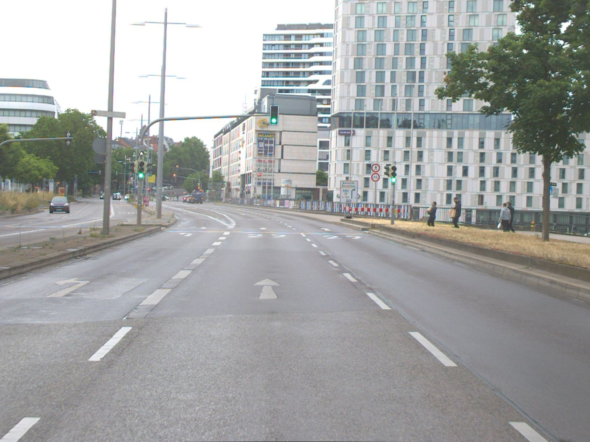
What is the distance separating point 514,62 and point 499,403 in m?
33.6

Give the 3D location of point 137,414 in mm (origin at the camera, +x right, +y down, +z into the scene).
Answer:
(-1139, 1389, 9112)

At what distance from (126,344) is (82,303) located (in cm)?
507

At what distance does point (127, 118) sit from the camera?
146 ft

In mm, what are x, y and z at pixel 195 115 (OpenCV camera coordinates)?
(-4864, -5097, 61483)

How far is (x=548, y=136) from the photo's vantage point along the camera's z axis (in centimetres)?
4262

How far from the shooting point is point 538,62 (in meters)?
42.7

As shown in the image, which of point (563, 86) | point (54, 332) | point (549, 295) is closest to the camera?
point (54, 332)

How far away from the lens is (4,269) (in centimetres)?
2317

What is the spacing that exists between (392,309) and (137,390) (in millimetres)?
8508

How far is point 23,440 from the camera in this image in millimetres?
8024

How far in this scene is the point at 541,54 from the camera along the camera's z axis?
42.5 meters

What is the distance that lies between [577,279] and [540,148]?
67.7 feet

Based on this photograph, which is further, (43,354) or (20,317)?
(20,317)

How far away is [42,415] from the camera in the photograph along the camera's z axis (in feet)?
29.0

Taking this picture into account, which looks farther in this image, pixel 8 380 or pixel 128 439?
pixel 8 380

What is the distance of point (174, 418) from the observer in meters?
8.98

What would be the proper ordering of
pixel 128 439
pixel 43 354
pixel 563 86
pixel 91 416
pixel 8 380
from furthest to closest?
1. pixel 563 86
2. pixel 43 354
3. pixel 8 380
4. pixel 91 416
5. pixel 128 439

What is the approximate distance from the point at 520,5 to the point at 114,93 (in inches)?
566

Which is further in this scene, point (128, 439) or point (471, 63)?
point (471, 63)

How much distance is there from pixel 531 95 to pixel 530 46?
150 inches

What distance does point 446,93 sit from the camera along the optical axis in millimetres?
44748

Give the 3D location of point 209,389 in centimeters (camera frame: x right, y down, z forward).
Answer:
(-69, 137, 1028)
